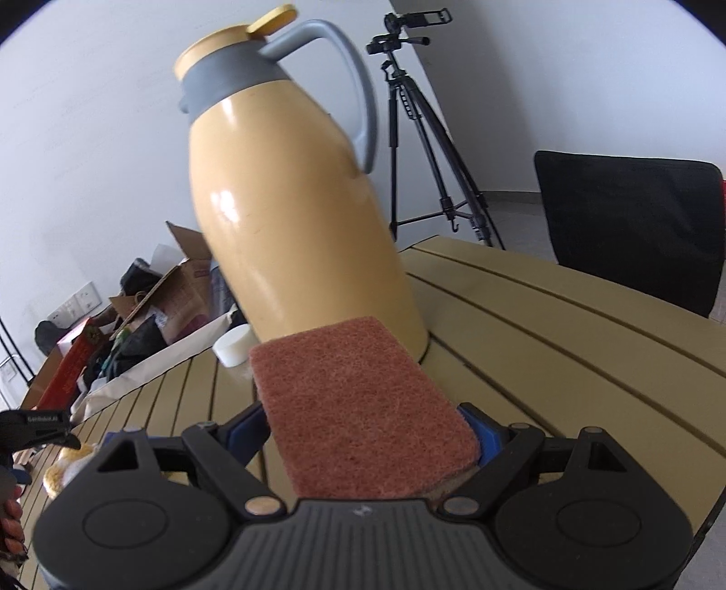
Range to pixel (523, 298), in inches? Approx. 12 inches.
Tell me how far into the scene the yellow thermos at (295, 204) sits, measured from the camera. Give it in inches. Approx. 8 inches.
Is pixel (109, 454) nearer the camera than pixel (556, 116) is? Yes.
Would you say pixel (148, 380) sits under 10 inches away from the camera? No.
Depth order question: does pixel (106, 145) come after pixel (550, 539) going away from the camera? Yes.
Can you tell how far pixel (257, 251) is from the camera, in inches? Approx. 8 inches.
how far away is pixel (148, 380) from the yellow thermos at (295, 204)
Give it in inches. Approx. 20 inches.
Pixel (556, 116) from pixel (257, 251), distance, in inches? Approx. 89 inches.
